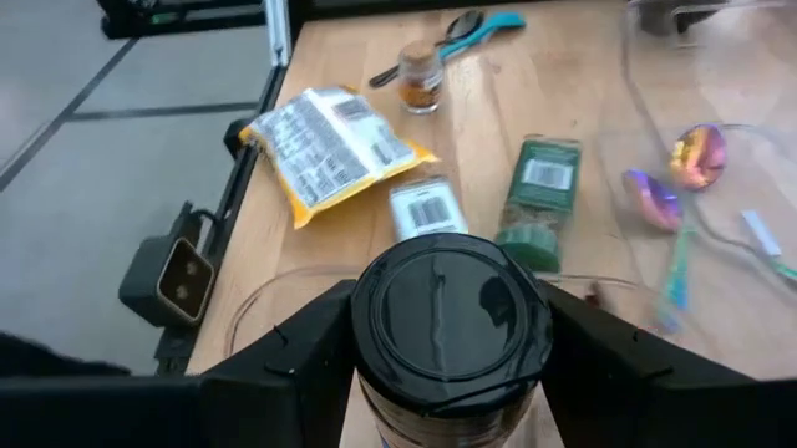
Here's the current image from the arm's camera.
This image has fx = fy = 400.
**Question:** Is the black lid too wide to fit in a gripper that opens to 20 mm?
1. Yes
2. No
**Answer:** 1.

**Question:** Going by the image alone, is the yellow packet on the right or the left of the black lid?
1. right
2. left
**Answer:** 2.

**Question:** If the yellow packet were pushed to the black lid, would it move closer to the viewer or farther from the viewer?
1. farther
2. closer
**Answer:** 2.

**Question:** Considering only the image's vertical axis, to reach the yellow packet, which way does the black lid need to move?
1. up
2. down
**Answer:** 1.

